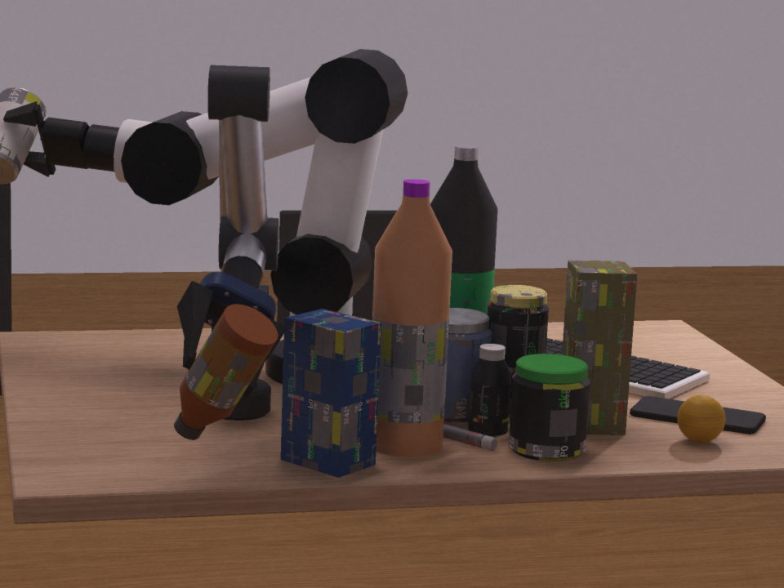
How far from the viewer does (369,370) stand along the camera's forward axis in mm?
2024

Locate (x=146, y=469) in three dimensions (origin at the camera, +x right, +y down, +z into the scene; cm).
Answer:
(-26.9, 19.3, 201.5)

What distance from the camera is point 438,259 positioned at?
205.3 cm

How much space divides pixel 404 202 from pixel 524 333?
0.28 meters

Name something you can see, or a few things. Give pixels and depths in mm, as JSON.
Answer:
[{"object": "bottle", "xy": [224, 368], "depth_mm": 1816}, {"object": "box", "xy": [330, 392], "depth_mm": 2003}]

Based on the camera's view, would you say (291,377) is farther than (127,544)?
No

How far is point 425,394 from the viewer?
2084mm

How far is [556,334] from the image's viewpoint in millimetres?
2679

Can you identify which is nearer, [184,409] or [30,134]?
[184,409]

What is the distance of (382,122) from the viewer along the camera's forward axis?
226.4cm

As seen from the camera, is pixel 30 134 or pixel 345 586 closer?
pixel 30 134

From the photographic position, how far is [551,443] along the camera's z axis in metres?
2.09

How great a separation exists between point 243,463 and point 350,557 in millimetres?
1991

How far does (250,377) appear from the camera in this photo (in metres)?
1.83

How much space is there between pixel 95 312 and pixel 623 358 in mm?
4048

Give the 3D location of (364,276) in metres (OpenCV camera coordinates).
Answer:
(-0.036, -0.023, 2.395)

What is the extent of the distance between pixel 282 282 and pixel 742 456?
2.019 feet

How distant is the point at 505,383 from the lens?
2.18 metres
